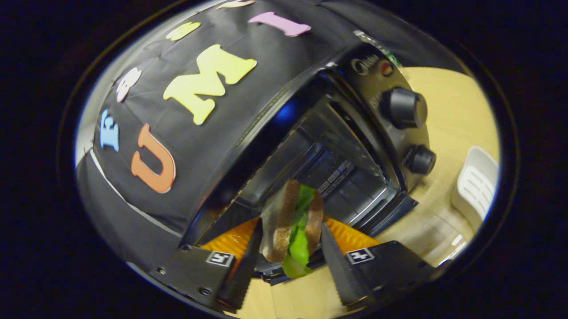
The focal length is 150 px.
Distance of the spot at 297,68 from the lens? (in centimeters)
43.1 cm
For my depth test, please say which of the sandwich at 293,226 and the spot at 252,202 is the farther object.
The spot at 252,202
Please compute the straight-line distance between the sandwich at 293,226 and the spot at 199,75. (in centimeters)
63.7 cm
